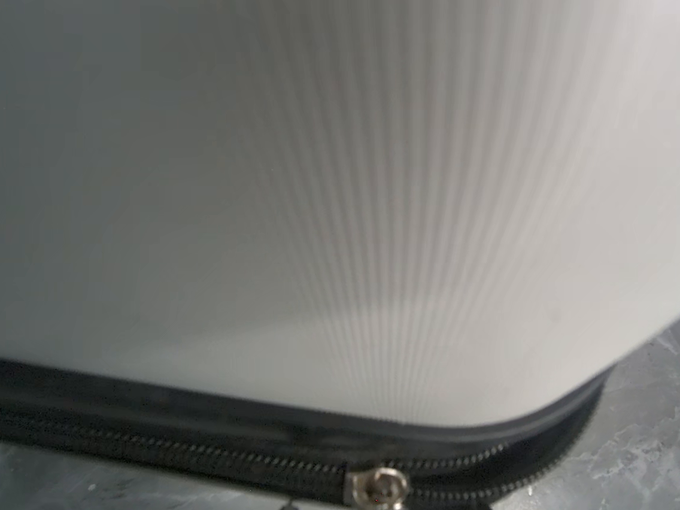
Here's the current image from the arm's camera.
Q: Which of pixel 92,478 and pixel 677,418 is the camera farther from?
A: pixel 677,418
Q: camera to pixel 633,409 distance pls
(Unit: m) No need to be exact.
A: 0.30 meters
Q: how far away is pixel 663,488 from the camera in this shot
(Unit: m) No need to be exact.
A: 0.27 meters
